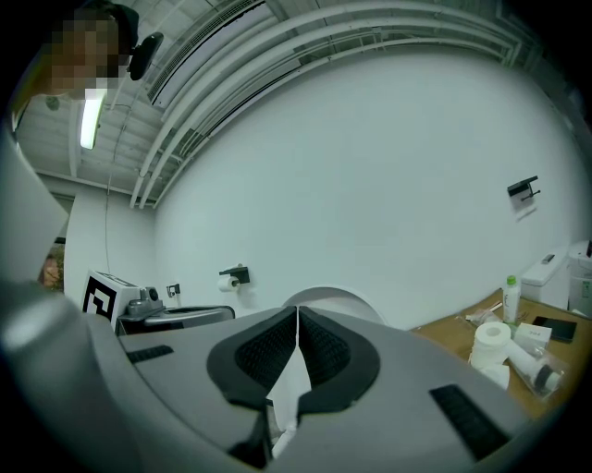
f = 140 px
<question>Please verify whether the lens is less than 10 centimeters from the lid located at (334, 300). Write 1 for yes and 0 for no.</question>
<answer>0</answer>
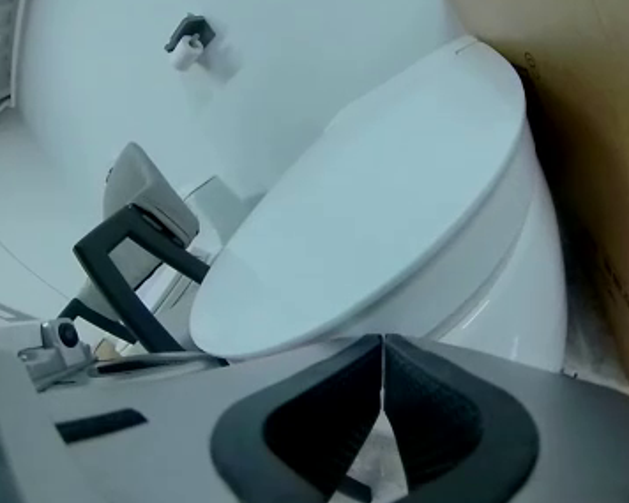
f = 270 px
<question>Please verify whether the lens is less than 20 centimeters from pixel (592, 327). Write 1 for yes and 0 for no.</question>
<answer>0</answer>
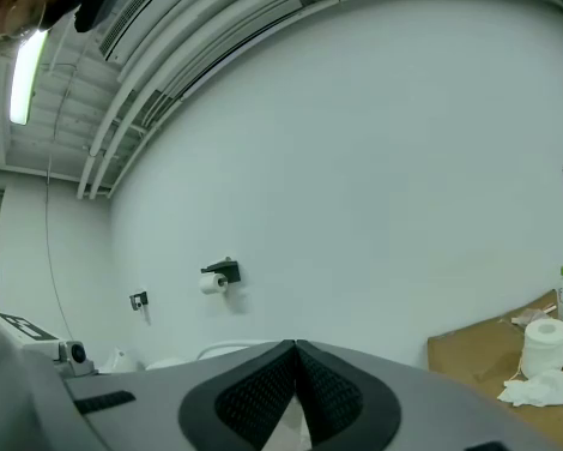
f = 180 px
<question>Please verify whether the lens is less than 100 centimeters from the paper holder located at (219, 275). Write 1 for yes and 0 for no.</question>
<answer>1</answer>
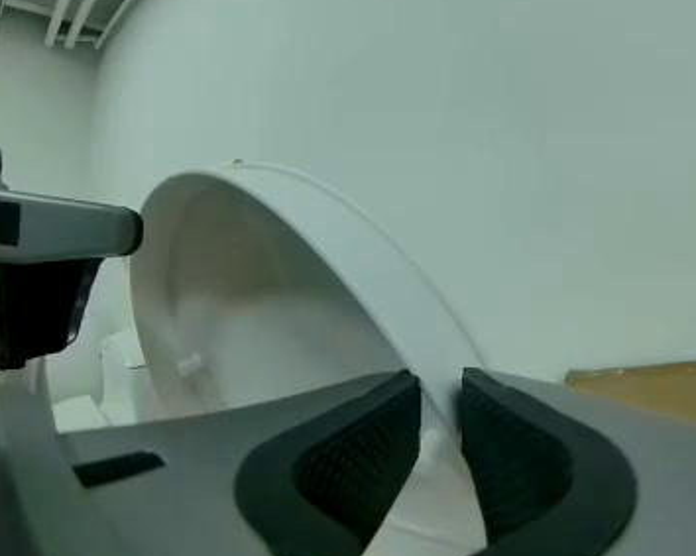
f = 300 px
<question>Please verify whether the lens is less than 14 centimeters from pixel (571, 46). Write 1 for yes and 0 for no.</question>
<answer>0</answer>
